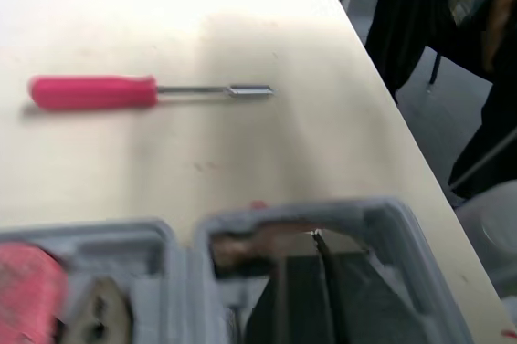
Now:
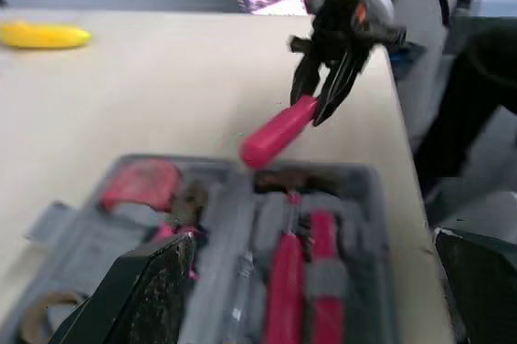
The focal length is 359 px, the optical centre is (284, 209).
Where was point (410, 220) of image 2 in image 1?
[470, 281]
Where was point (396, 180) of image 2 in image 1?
[425, 207]
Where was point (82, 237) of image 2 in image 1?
out of view
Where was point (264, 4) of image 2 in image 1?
out of view
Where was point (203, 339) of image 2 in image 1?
out of view
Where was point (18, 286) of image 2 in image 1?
out of view
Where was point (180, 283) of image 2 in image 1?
on the gripper
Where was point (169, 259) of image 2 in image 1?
on the gripper
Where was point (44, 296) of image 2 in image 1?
out of view
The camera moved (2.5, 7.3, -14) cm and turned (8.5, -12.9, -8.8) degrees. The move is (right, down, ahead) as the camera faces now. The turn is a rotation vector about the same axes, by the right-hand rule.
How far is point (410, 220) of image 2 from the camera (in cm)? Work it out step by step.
Match in image 1: (470, 281)
Lens distortion: small
Without the rotation = (470, 281) rotated by (-8.5, 12.9, 8.8) degrees = (581, 397)
Disparity in y = 397 - 220 = 177 px
Pixels from centre = 397 - 209 = 188 px
Depth = (focal length * move down - pixels from centre * move ahead) / disparity = (359 * 7.3 - 188 * (-14)) / 177 = (2620.7 - (-2632)) / 177 = 5252.7 / 177 = 29.7 cm
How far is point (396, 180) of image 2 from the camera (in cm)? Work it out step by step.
Match in image 1: (425, 207)
Lens distortion: small
Without the rotation = (425, 207) rotated by (-8.5, 12.9, 8.8) degrees = (526, 296)
Disparity in x = 526 - 396 = 130 px
Pixels from centre = 526 - 284 = 242 px
Depth = (focal length * move right - pixels from centre * move ahead) / disparity = (359 * 2.5 - 242 * (-14)) / 130 = (897.5 - (-3388)) / 130 = 4285.5 / 130 = 33.0 cm
